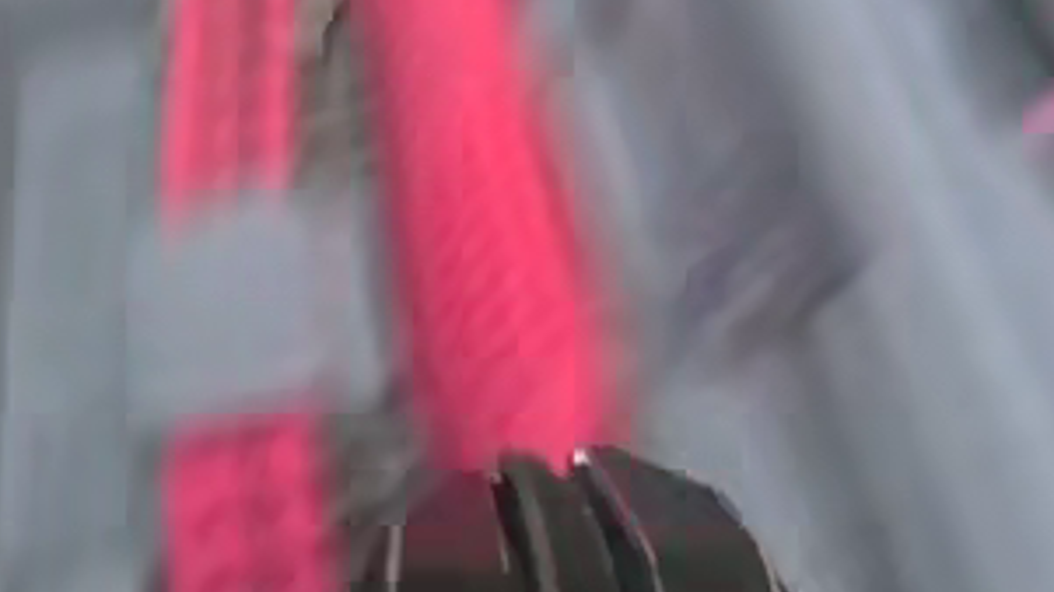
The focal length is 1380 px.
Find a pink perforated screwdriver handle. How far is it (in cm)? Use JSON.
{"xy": [488, 260], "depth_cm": 13.6}
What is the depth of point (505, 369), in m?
0.129
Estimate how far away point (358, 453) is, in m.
0.131
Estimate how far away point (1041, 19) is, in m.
0.146
